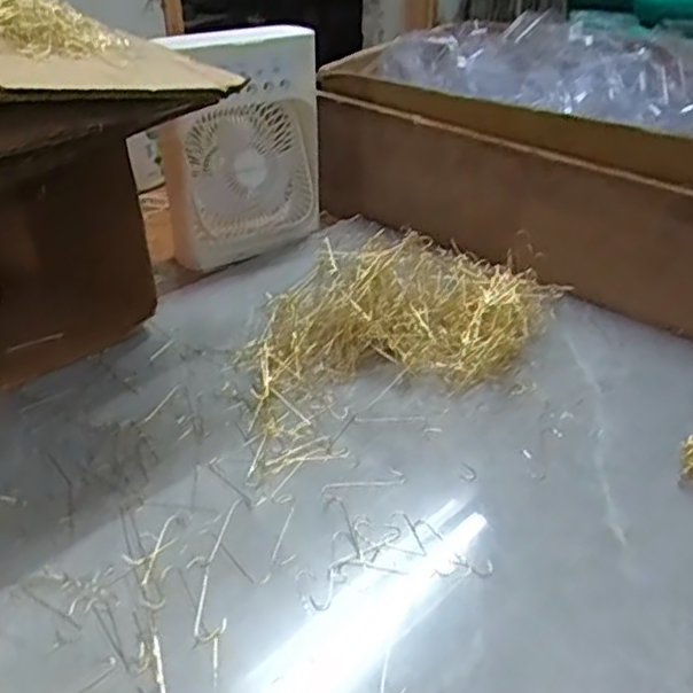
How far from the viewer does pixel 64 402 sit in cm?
63.0

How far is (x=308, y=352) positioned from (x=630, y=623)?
350mm

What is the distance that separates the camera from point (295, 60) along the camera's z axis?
0.842 metres

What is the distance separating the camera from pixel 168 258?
94.2 cm

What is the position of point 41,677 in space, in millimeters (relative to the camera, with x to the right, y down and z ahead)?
(-174, 189, 412)

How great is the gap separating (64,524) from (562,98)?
704 mm

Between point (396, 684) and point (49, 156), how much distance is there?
0.448 meters

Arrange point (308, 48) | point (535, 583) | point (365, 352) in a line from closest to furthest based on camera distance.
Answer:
point (535, 583), point (365, 352), point (308, 48)

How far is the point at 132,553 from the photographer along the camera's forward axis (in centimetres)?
48.6

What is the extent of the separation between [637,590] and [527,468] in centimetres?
12.8

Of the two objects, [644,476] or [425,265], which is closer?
[644,476]

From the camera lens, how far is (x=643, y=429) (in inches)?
23.79

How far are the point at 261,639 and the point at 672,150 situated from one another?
0.610m

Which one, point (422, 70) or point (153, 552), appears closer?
point (153, 552)

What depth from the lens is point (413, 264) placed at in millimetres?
724

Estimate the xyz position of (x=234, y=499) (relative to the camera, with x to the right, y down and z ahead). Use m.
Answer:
(-0.082, 0.113, 0.529)

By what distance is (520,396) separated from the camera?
2.133 ft

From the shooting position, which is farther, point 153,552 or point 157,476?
point 157,476

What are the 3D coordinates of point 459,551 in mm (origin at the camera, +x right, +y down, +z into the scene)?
(77, 139, 489)

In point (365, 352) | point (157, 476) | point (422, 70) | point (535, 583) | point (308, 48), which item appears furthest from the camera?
point (422, 70)

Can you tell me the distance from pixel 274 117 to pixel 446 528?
561 millimetres

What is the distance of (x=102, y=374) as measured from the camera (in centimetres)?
65.8

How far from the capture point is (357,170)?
3.239 feet
